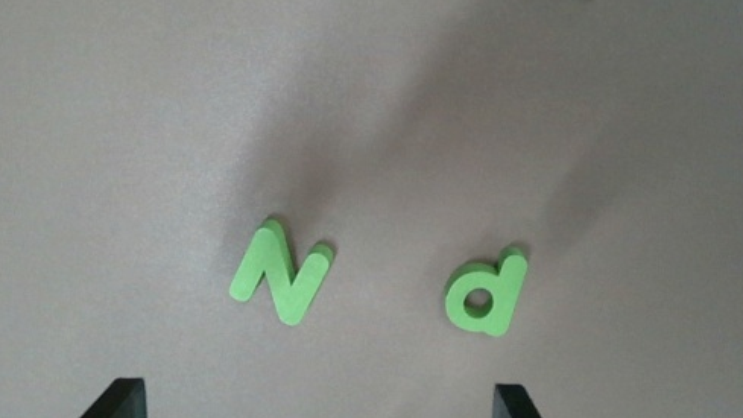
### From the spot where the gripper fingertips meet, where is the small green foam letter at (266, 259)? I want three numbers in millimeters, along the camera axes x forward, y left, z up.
(48, 22, 37)

